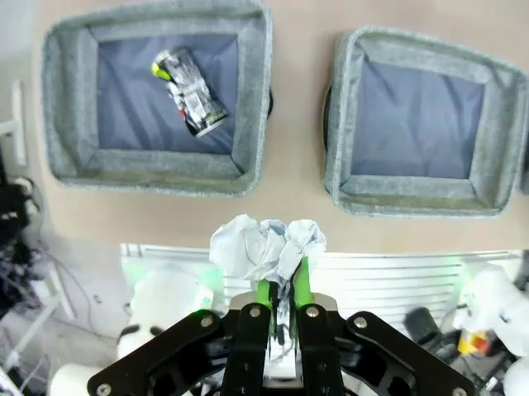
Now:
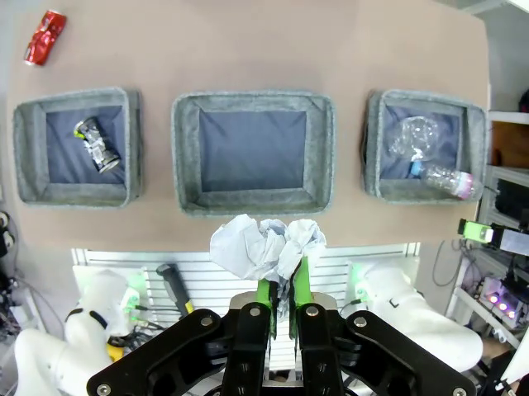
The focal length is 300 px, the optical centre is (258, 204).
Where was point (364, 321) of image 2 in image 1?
on the gripper
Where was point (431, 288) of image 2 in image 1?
hidden
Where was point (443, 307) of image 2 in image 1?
hidden
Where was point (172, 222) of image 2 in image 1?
[303, 213]
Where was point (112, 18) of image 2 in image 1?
out of view
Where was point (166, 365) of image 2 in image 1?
on the gripper
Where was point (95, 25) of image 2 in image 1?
out of view
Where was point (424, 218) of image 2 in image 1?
out of view
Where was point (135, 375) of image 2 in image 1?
on the gripper
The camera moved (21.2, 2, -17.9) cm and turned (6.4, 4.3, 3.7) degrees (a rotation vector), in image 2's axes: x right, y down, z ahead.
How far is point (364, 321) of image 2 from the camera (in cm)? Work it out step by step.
Match in image 1: it moves with the camera, so can't triangulate
Depth ≈ 10.6 cm
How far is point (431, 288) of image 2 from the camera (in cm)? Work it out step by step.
Match in image 1: hidden, so can't triangulate
Depth ≈ 184.5 cm
